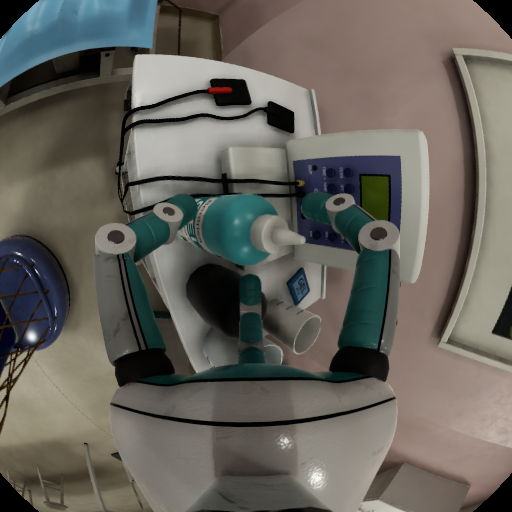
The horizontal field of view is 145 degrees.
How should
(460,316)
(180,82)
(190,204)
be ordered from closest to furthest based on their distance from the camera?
(190,204) < (180,82) < (460,316)

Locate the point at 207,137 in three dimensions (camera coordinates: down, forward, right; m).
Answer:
(-0.151, 0.223, -0.062)

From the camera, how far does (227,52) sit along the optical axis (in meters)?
0.800

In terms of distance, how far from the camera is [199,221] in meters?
0.150

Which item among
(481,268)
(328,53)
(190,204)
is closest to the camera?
(190,204)

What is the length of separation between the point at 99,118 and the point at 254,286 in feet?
3.896

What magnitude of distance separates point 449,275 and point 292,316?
362mm

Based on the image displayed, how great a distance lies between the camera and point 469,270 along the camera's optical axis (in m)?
0.232

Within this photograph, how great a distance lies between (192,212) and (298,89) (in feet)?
1.215

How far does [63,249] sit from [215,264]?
1.012 m

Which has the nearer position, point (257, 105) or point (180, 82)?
point (180, 82)

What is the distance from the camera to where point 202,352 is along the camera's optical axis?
28.8 centimetres

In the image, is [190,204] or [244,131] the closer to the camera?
[190,204]

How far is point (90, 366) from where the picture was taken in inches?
32.81

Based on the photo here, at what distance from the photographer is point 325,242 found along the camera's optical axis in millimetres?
273

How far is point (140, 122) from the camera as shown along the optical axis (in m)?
0.161

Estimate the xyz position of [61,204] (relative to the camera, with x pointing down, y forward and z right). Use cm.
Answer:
(-25.3, 64.1, -95.5)

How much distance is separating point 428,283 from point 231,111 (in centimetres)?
51.1

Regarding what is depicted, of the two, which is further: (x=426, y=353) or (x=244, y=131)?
(x=426, y=353)

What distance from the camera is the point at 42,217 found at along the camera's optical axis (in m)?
0.580

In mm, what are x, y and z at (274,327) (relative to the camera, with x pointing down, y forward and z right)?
(116, 314, 30)

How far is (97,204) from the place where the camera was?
0.773 m

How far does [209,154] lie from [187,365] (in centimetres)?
69.9
